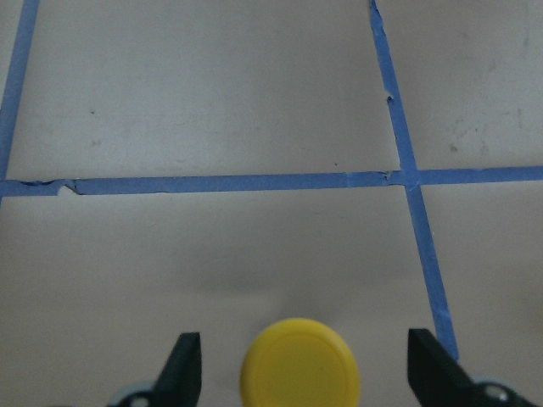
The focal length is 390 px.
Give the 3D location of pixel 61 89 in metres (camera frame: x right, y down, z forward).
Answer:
(-0.133, -0.072, 0.247)

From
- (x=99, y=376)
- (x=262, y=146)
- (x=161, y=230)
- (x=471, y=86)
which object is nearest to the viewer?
(x=99, y=376)

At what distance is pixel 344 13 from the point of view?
28.9 centimetres

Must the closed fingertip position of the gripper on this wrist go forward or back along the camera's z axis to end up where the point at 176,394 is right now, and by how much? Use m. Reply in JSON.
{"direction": "back", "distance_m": 0.046}

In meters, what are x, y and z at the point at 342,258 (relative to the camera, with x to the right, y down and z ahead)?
(0.039, 0.031, 0.221)

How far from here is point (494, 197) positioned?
0.243m

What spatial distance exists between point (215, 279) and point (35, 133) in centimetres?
13.9

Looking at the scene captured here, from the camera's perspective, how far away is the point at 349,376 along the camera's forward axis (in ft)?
0.578

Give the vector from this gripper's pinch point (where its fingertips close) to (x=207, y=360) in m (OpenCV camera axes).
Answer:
(-0.044, 0.020, 0.036)

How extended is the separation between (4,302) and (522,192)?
0.986 ft

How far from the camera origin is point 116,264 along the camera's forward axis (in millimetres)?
210

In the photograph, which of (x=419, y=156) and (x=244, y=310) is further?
(x=419, y=156)

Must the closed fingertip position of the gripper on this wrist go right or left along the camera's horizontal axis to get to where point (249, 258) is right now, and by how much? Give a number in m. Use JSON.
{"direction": "left", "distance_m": 0.025}

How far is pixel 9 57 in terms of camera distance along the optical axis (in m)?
0.252

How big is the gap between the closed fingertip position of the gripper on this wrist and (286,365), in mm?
20

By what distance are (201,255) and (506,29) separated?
0.924ft

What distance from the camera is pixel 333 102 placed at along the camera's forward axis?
0.259 m

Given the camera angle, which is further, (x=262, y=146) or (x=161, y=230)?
(x=262, y=146)

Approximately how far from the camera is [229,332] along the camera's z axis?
202 millimetres

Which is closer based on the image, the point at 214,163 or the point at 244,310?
the point at 244,310

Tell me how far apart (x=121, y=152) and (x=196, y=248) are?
2.94 inches

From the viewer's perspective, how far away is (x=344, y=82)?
0.872ft

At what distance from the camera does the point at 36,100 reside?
0.794 ft

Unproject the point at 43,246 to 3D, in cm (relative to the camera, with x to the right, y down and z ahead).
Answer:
(-12.2, 2.3, 21.0)

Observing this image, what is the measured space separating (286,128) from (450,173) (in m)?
0.107

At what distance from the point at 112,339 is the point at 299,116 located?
0.167m

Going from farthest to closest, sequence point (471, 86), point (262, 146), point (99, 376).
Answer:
point (471, 86) > point (262, 146) > point (99, 376)
